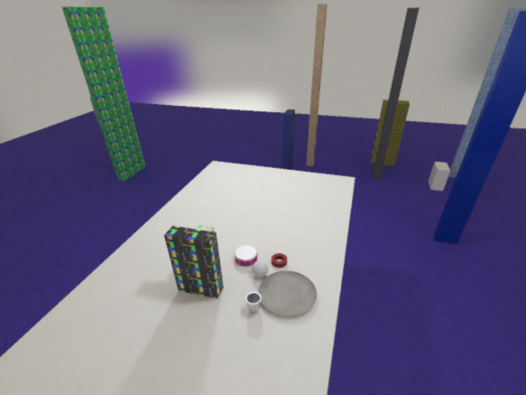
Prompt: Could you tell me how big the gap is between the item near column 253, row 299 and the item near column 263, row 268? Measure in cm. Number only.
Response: 10.1

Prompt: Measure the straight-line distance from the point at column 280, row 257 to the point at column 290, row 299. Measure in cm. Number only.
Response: 19.4

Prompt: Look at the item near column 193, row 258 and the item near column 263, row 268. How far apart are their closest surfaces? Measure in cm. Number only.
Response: 10.8

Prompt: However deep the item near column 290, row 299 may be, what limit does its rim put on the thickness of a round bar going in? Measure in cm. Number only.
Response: 18.5

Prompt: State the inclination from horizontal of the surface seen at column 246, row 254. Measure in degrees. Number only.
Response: 1

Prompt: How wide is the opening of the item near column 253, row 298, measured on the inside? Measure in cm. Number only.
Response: 4.1

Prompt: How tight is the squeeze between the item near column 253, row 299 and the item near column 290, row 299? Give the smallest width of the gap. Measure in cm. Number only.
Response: 0.9

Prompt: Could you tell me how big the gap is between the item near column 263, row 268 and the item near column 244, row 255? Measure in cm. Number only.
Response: 2.7

